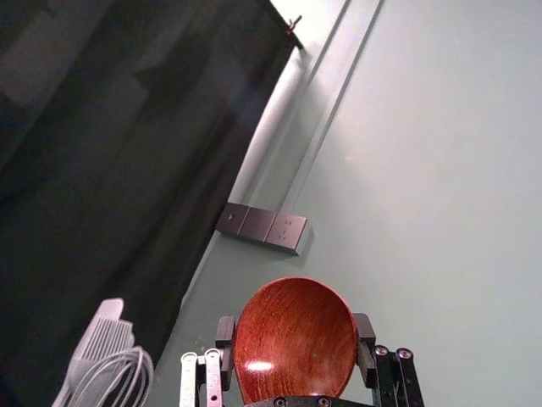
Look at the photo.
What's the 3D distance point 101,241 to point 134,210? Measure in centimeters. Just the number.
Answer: 10.3
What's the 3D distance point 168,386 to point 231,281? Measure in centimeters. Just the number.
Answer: 28.6
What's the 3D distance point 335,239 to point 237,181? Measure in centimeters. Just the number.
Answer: 37.8
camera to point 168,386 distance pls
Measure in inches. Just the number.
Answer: 31.5
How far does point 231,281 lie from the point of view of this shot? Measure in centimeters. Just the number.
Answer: 86.7
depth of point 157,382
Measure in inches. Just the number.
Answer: 32.1
